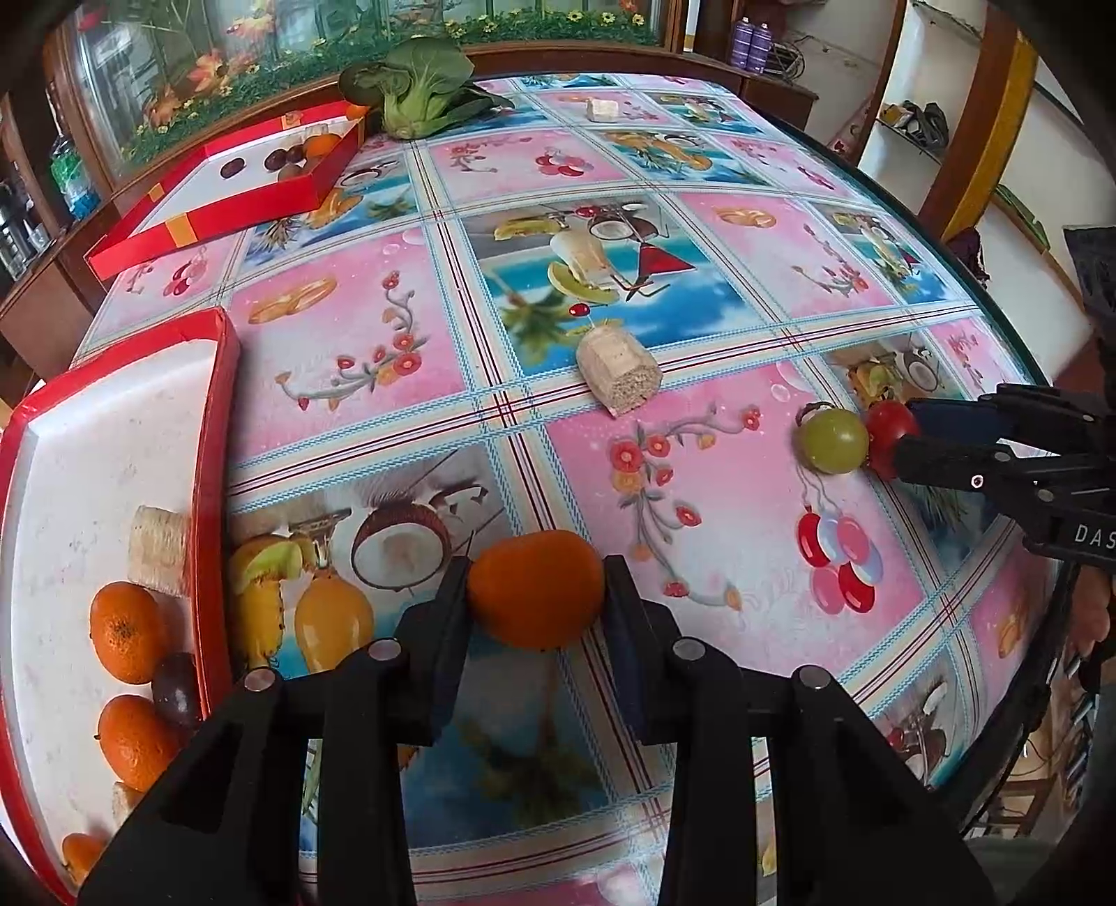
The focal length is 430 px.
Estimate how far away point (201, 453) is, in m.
0.116
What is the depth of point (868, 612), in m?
0.115
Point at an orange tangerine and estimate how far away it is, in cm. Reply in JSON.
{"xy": [536, 589], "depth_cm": 9.8}
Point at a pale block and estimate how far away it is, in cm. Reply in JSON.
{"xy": [604, 109], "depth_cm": 31.0}
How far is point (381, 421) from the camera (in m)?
0.154
